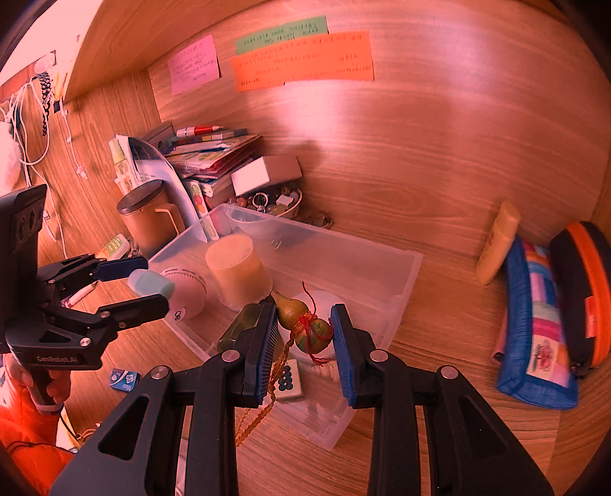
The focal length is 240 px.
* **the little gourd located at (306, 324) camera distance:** 11.1 cm.
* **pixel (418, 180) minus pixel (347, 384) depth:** 18.2 cm.
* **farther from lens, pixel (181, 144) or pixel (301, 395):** Pixel (181, 144).
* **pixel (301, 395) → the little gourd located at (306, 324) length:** 10.0 cm.
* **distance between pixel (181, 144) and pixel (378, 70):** 33.0 cm.
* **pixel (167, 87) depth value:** 33.7 cm.
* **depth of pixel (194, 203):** 32.9 cm.
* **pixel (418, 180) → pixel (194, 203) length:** 31.5 cm.
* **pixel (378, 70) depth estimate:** 19.1 cm.
